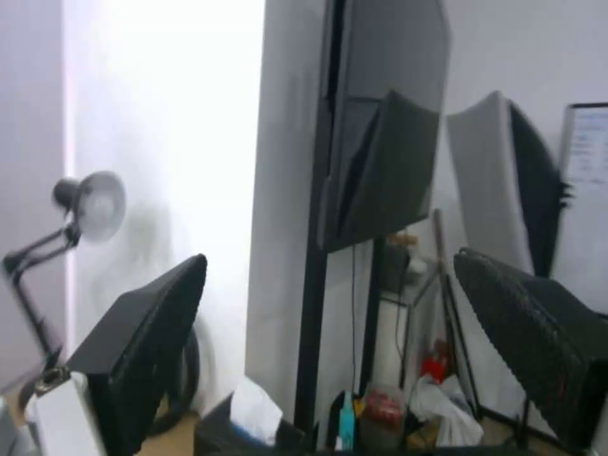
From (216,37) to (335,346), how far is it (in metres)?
0.81

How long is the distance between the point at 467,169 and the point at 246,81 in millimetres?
1171

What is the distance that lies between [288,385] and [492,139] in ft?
3.37

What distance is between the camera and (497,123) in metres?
1.14

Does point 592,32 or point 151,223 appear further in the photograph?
point 592,32

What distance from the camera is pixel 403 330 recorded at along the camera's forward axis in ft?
5.39

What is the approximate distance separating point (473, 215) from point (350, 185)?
1.17 meters

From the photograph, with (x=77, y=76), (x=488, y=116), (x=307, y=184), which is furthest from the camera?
(x=488, y=116)

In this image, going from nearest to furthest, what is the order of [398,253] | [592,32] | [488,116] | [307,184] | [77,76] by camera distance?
[307,184] < [77,76] < [488,116] < [398,253] < [592,32]

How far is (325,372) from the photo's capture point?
1.06m

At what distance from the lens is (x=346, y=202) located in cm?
58.3

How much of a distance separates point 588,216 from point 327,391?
181.5cm

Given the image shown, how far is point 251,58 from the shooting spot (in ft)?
2.14

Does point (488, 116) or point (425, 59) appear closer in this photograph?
point (425, 59)

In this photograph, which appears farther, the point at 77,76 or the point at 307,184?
the point at 77,76

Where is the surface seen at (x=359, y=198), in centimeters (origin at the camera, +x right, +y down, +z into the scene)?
(11.0, -4.6, 63.1)

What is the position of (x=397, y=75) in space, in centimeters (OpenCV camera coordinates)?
(21.7, -27.3, 72.7)

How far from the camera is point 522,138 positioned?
116.2 cm

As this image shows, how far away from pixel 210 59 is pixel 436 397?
5.846ft

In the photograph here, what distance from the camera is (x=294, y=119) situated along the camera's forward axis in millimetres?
750

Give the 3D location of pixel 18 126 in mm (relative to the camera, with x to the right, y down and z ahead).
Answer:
(-921, -244, 976)

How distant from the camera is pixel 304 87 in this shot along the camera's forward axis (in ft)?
2.53

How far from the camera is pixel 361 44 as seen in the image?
1.799 feet
